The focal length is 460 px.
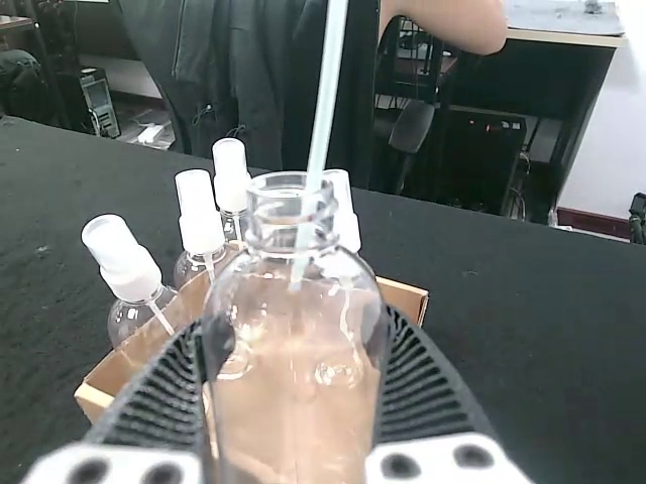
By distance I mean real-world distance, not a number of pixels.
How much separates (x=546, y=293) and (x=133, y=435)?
0.33m

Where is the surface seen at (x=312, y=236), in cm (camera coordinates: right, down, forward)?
(-0.1, 0.0, 10.3)

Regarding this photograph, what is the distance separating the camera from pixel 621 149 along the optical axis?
1428mm

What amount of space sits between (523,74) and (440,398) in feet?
4.81

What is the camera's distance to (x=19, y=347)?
12.37 inches

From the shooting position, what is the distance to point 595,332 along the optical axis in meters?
0.32

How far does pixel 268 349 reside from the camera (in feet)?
0.35

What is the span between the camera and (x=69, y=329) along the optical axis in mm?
327

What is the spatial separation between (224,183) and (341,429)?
7.37 inches

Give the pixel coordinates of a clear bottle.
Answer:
[295,334]

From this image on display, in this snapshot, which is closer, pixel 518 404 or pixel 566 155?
pixel 518 404

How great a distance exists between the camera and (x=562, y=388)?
283 mm

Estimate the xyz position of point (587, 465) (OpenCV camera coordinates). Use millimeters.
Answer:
(146, 123, 246)

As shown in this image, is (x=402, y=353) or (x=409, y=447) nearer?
(x=409, y=447)

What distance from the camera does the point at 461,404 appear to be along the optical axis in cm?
8.8

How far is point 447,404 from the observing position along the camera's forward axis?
0.09 metres

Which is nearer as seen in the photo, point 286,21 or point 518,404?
point 518,404

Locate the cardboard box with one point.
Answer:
(399, 296)

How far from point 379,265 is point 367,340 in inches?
10.51
